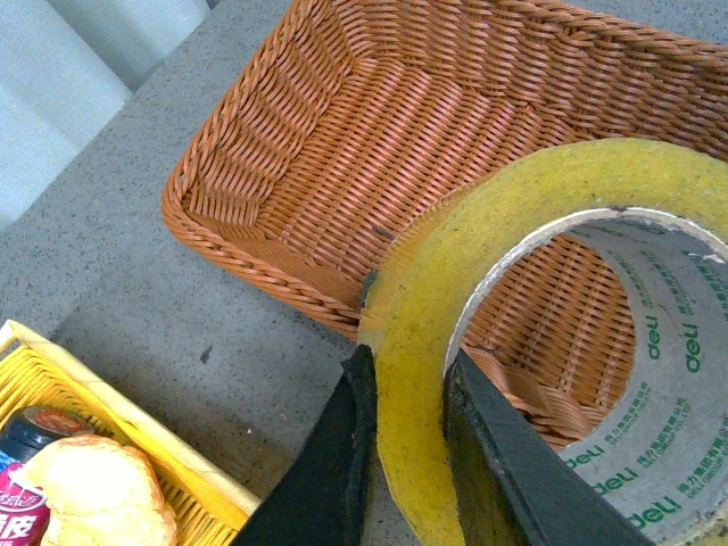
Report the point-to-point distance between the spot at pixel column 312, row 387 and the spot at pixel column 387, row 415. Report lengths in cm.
20.3 cm.
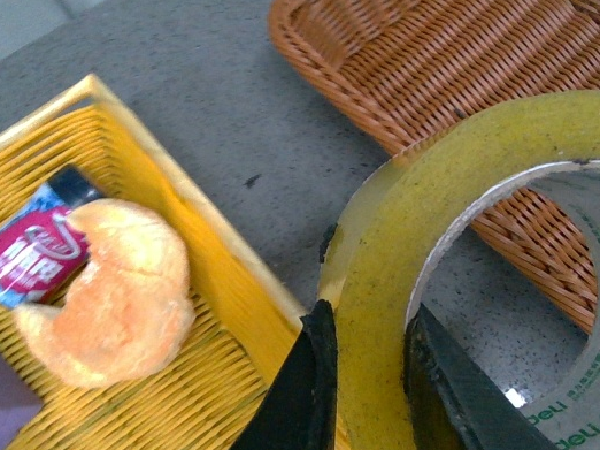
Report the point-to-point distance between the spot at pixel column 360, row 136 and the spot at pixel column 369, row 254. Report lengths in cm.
23.3 cm.
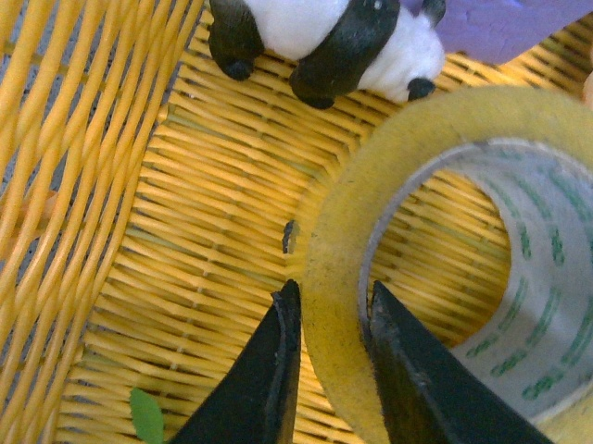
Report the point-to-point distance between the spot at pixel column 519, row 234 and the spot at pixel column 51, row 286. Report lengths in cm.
16.3 cm.
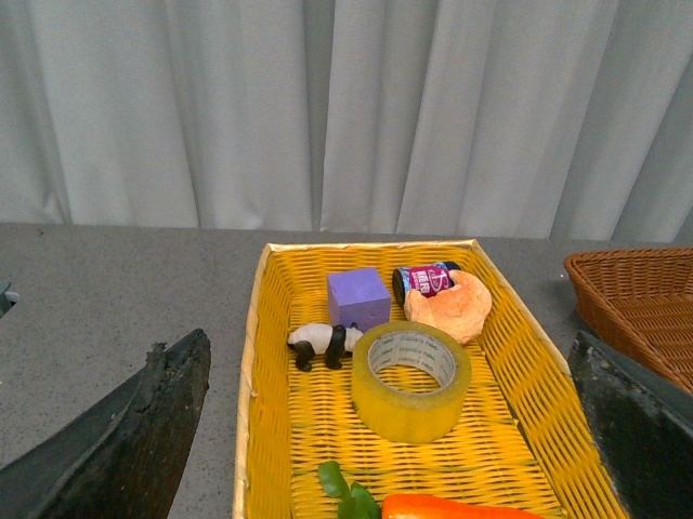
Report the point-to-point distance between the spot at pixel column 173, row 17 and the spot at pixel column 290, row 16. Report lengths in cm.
15.2 cm.
